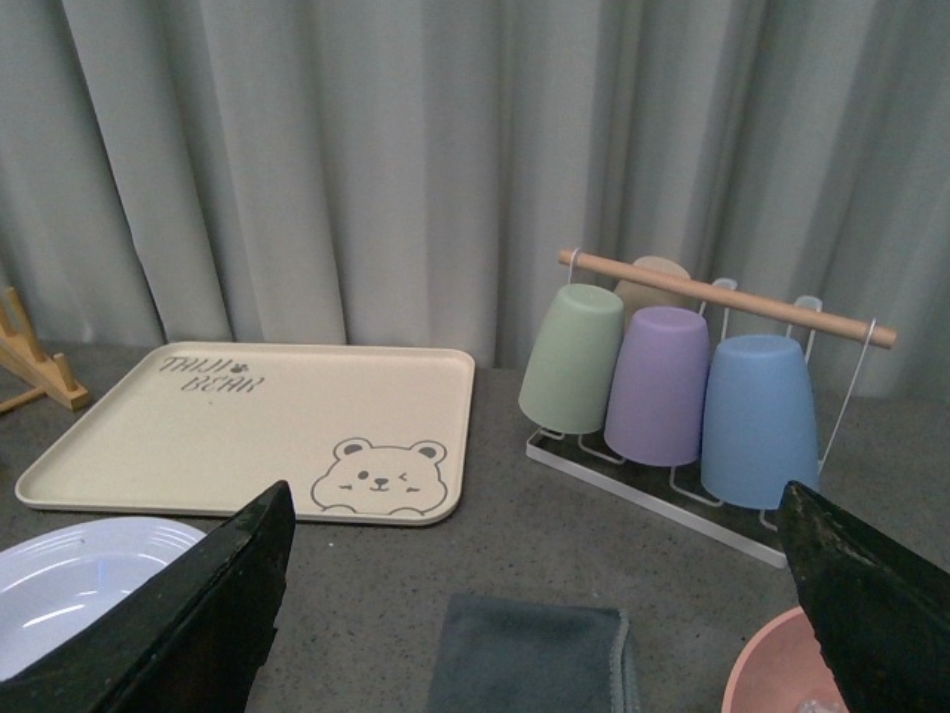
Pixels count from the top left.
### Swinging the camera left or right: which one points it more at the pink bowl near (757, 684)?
right

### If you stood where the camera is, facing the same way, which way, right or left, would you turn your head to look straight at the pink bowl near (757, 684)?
right

